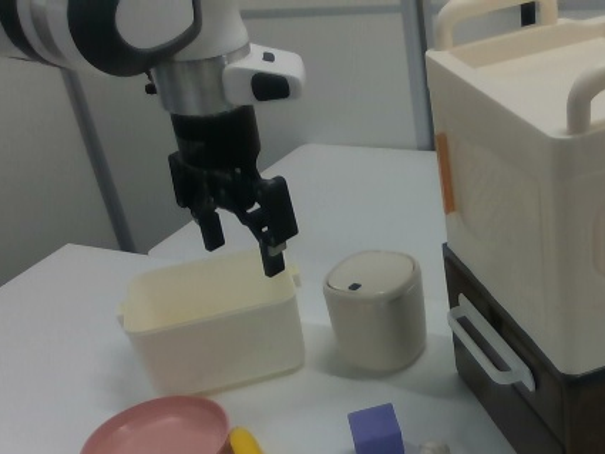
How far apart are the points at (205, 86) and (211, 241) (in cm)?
20.1
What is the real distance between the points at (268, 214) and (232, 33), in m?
0.16
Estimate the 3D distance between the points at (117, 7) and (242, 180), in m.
0.20
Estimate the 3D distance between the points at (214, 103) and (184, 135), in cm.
4.9
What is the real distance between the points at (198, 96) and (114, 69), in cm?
9.4
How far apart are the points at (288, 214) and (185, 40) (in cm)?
18.1
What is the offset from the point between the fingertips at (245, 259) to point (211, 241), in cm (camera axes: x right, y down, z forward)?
-3.8, -2.1, 1.4
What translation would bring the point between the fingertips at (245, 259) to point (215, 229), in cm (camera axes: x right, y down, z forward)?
-3.4, -3.2, 1.4
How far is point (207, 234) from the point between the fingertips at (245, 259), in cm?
4.9
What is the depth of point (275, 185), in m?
0.79
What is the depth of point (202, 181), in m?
0.82
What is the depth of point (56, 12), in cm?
62.4
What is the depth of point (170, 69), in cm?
72.5
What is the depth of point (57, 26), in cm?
62.9
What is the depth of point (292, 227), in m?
0.81
